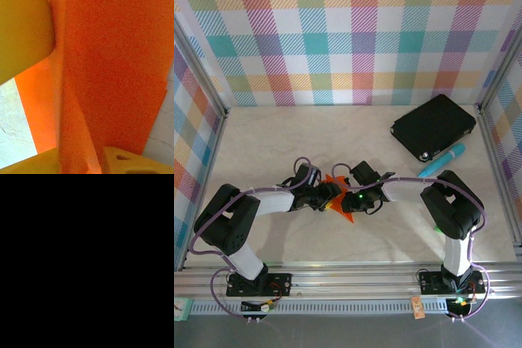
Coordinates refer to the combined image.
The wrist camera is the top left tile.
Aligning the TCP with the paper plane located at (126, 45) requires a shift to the right.
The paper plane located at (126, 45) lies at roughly 7.1 cm from the camera.
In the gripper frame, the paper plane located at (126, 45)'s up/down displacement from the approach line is 5.1 cm up.
